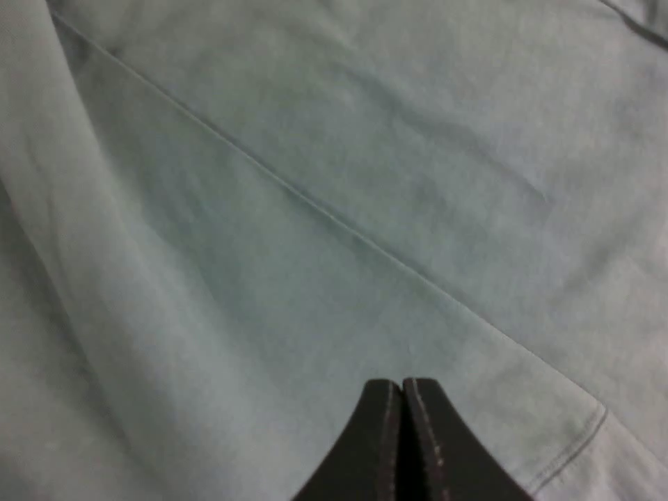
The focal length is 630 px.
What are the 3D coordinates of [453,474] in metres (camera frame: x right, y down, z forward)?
(0.015, 0.029, 0.080)

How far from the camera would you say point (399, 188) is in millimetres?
256

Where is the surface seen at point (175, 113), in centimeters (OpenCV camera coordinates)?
(-6.1, -5.4, 25.4)

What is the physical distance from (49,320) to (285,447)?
0.098 m

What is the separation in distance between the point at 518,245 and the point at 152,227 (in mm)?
145

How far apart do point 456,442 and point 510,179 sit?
189mm

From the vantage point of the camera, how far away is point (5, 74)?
24.9cm

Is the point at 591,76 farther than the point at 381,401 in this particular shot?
Yes

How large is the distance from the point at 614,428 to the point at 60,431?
209 mm

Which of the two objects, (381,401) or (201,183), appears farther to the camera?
(201,183)

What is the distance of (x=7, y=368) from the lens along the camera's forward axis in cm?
23.5

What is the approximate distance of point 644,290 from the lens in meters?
0.255

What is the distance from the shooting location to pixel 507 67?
26.7cm

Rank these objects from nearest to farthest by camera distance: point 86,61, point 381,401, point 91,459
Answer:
1. point 381,401
2. point 91,459
3. point 86,61

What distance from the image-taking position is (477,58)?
26.7cm

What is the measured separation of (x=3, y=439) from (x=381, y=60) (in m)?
0.201

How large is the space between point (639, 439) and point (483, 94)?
154mm

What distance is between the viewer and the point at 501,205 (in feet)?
0.845

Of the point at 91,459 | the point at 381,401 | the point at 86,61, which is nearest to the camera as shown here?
the point at 381,401

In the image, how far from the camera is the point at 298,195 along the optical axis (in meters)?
0.252

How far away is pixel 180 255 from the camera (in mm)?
246

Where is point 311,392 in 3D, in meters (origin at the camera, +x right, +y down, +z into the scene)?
(-0.009, 0.054, 0.240)

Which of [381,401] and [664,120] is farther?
[664,120]
